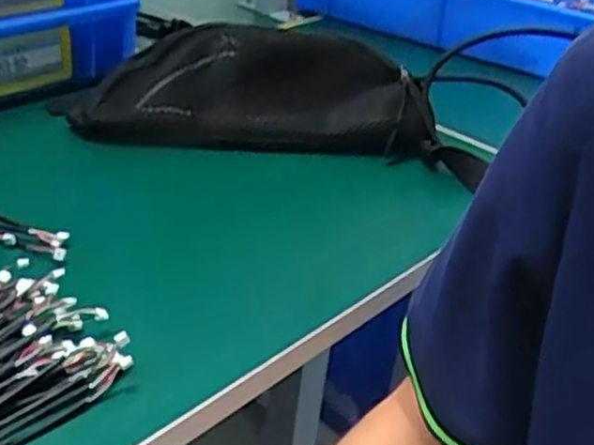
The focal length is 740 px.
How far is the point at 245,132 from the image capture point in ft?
1.958

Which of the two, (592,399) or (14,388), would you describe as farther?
(14,388)

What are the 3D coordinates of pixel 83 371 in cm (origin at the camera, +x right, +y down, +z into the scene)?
(-10.6, 7.4, 36.4)

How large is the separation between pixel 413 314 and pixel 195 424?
4.85 inches

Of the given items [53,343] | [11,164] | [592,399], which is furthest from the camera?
[11,164]

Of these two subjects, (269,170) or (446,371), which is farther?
(269,170)

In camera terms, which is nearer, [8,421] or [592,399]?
[592,399]

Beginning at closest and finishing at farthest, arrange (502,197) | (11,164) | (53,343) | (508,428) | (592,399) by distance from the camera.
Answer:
(592,399)
(502,197)
(508,428)
(53,343)
(11,164)

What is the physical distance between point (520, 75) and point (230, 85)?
9.18 inches

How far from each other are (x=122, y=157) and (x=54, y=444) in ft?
0.986

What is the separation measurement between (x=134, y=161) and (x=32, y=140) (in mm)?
91

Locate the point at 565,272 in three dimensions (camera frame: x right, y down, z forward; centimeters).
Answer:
(9.7, 1.8, 26.9)

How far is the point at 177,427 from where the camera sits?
14.07 inches

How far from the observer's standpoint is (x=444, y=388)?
1.137 ft

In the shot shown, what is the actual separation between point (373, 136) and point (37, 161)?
27.3 centimetres

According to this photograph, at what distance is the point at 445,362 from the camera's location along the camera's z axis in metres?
0.343

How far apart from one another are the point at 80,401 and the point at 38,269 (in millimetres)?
111

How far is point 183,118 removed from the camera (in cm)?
60.4

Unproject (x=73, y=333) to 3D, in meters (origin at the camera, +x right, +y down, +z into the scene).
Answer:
(-0.119, 0.059, 0.392)

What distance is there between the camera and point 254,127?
0.596 metres

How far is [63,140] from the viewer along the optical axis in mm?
610

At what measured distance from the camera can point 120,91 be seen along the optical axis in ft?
1.991

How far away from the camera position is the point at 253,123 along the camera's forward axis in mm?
595
